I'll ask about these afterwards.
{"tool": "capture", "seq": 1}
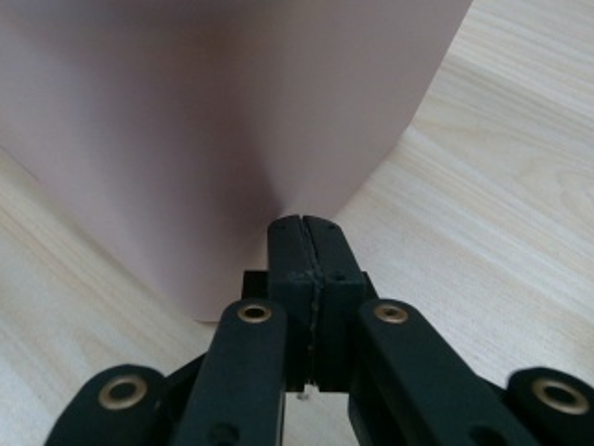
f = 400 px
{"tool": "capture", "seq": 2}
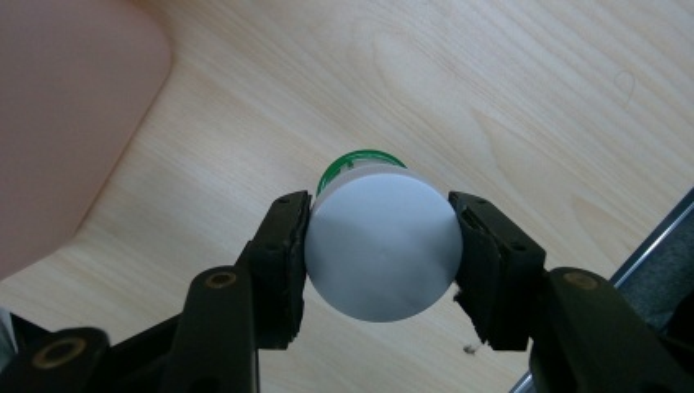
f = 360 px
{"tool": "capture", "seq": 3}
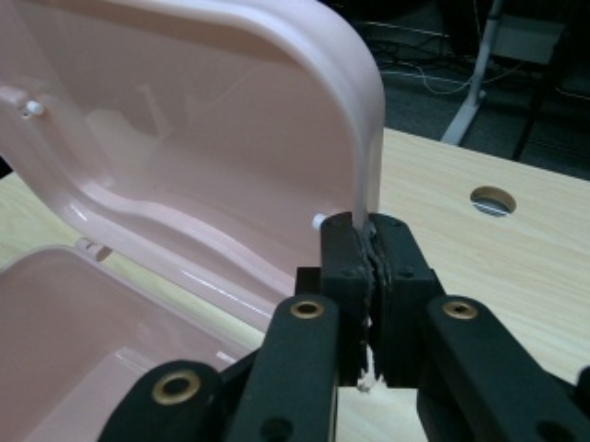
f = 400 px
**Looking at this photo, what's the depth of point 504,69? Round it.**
170cm

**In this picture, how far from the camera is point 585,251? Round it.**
38cm

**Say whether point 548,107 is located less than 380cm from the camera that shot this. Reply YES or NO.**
YES

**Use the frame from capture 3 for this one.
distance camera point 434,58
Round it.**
203cm

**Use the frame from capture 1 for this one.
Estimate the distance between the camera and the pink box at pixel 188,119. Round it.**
6cm

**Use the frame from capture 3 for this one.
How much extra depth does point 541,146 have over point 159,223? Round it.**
125cm

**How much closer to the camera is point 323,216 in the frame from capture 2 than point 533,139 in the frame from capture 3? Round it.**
144cm

